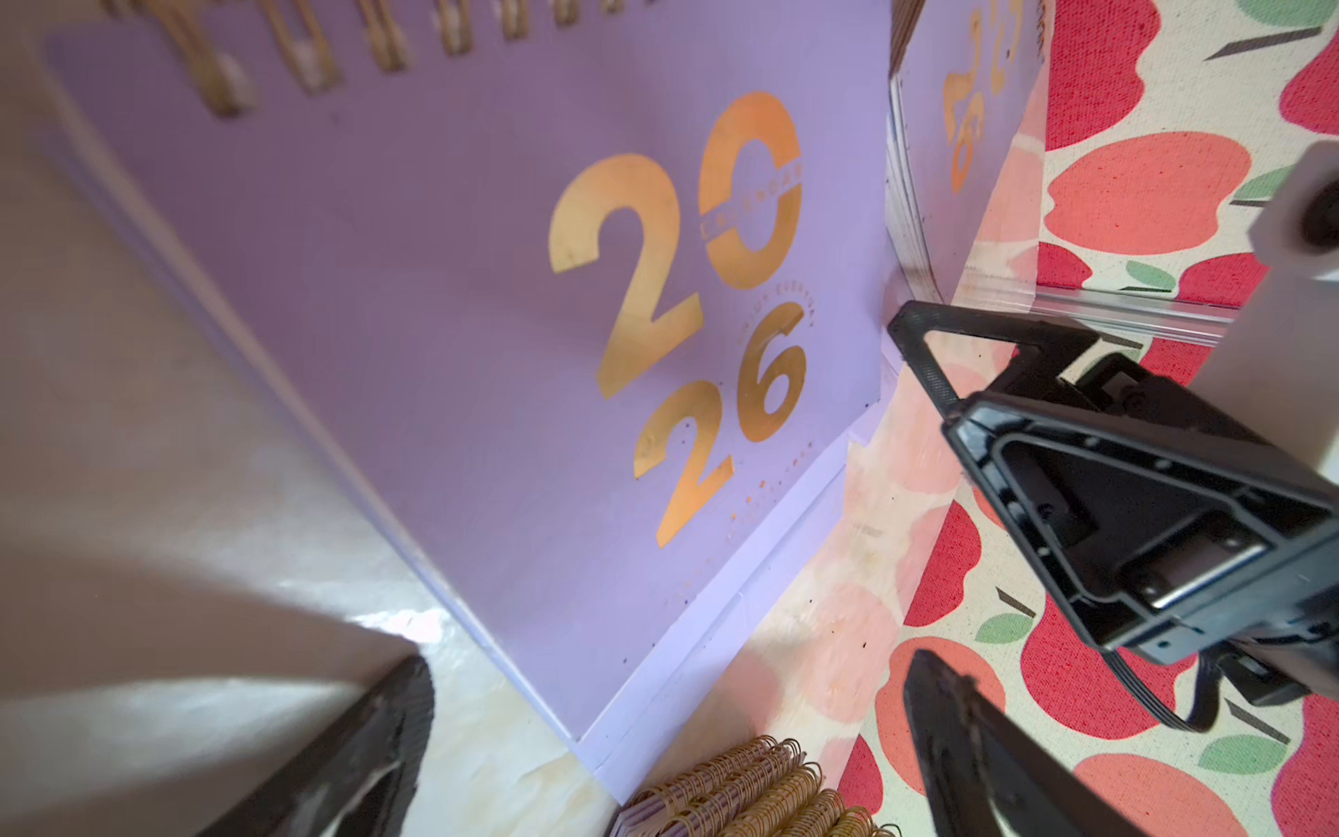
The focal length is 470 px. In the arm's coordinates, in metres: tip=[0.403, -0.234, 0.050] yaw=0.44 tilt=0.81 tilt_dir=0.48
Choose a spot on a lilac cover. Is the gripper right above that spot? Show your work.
Lilac cover: pixel (360, 207)
Where the gripper would land: (580, 600)
Error right in the image ~ -0.027 m
Error up in the image ~ 0.083 m
Image right, in the arm's axes = (cos(yaw), sin(yaw)) = (cos(0.44), sin(0.44)) = (0.905, 0.426)
Image up, in the arm's axes = (-sin(yaw), cos(yaw)) = (-0.426, 0.905)
Move = error right * image right + error up * image up = -0.027 * (0.905, 0.426) + 0.083 * (-0.426, 0.905) = (-0.060, 0.064) m
New position = tip + move = (0.403, -0.234) + (-0.060, 0.064) = (0.343, -0.170) m
Length of the move = sqrt((-0.060)**2 + 0.064**2) = 0.088 m
Lined up (within 0.02 m)? 0.088 >= 0.02, so no
